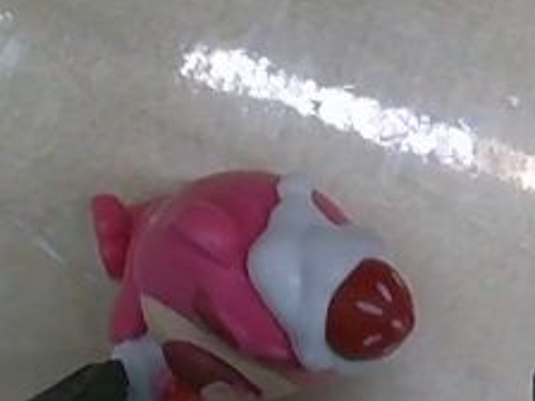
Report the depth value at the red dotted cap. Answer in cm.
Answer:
12.0
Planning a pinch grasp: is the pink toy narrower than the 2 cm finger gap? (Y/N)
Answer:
N
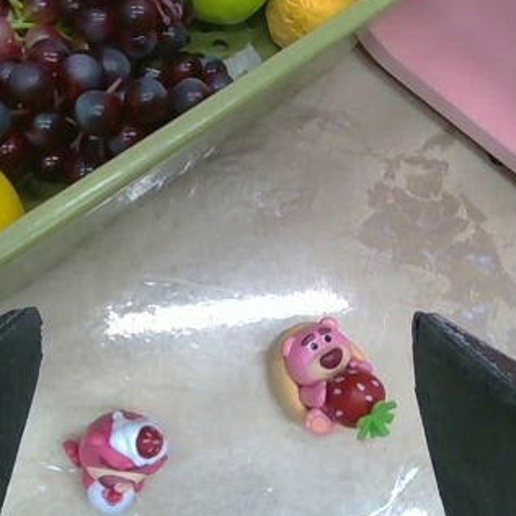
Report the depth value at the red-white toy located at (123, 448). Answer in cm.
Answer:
27.6
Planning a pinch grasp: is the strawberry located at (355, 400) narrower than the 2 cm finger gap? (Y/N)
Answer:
N
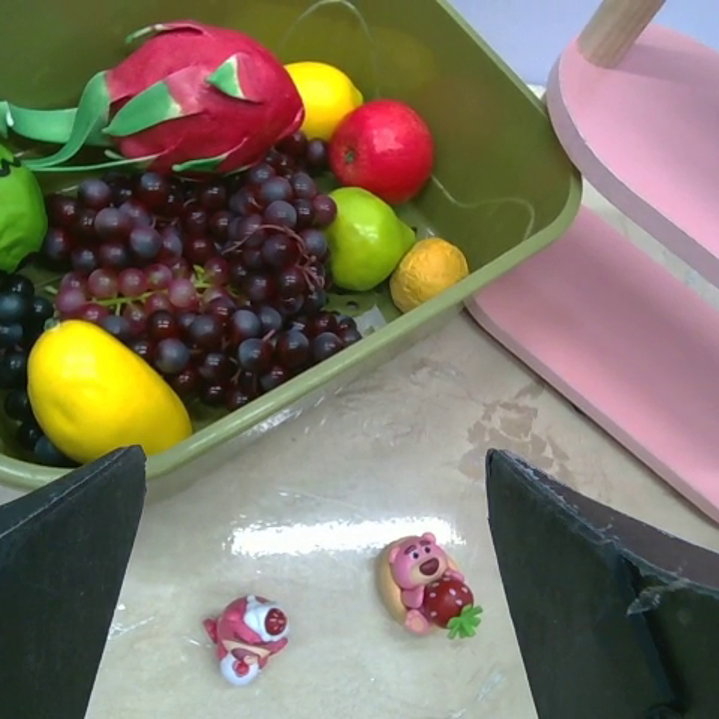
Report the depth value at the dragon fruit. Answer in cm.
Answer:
34.1
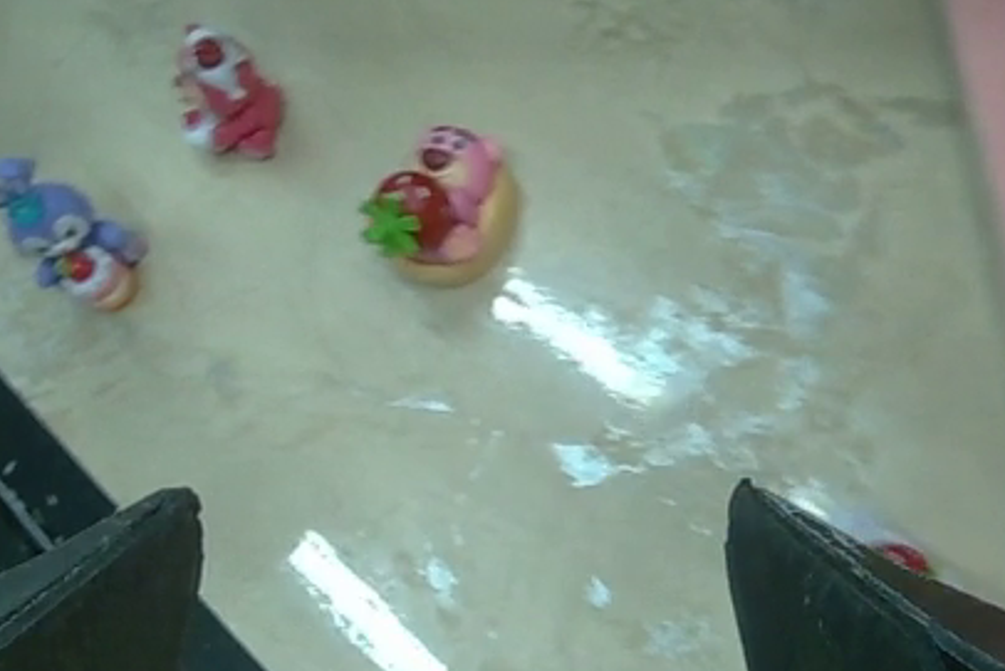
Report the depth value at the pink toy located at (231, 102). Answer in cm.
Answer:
41.2
